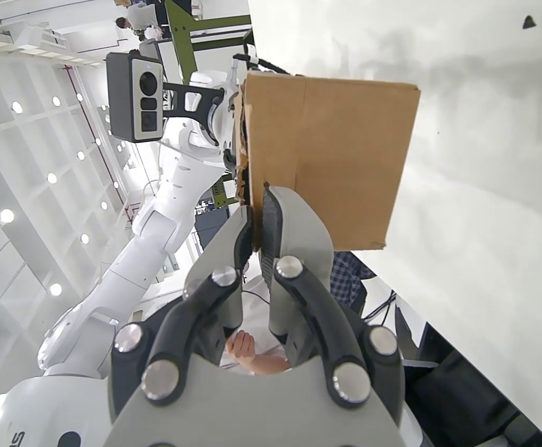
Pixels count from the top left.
### Please report the distance between the lens and point (118, 410). Report lengths in mm.
57 mm

### what is distance between the table at (491, 200) and the carton at (337, 159)
Report lengths in mm.
154 mm

### The carton at (337, 159) — depth? Report lengths in mm.
129 mm

